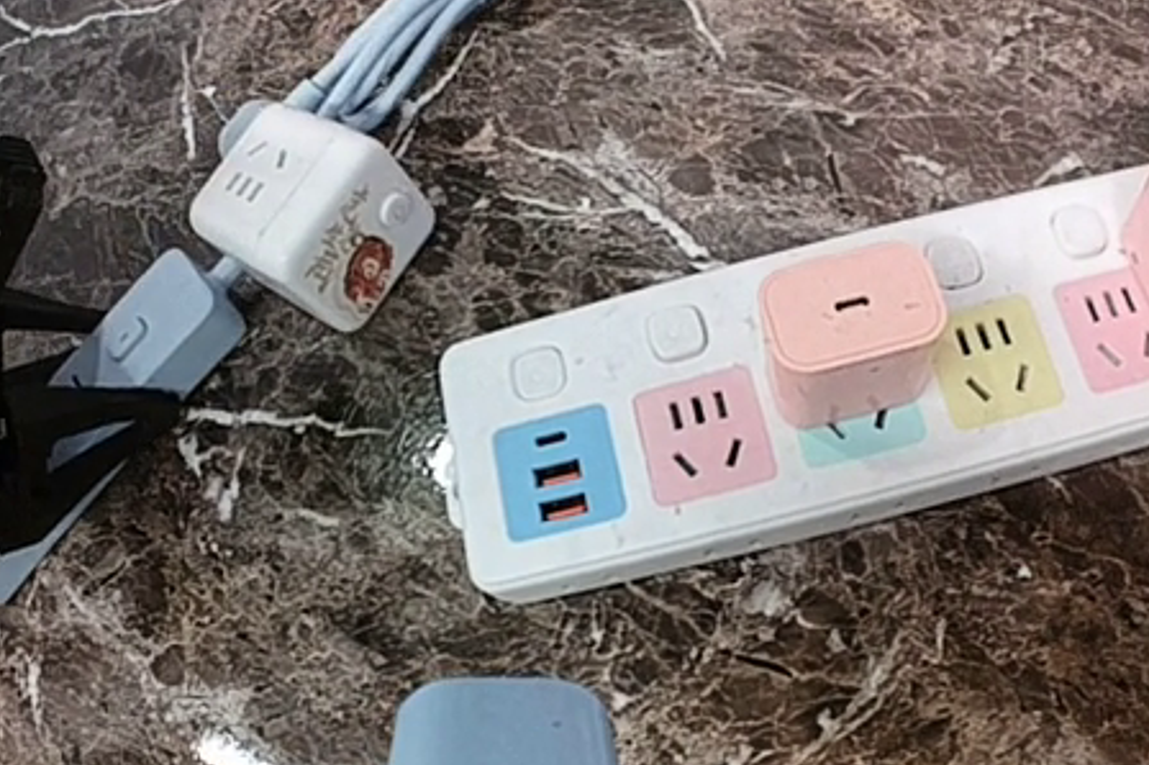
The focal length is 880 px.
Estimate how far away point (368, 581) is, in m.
0.288
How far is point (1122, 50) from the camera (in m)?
0.245
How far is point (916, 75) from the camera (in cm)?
26.9
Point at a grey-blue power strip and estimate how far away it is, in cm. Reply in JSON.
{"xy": [173, 327], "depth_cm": 31.1}
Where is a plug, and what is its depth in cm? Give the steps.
Location: (309, 204)
Edge pixels: (262, 284), (359, 132)
Apparent size = sqrt((359 - 262)^2 + (284 - 132)^2) = 180 px
True size: about 5.8 cm
Distance from the camera = focal length * true size / apparent size = 880 * 5.8 / 180 = 28.4 cm
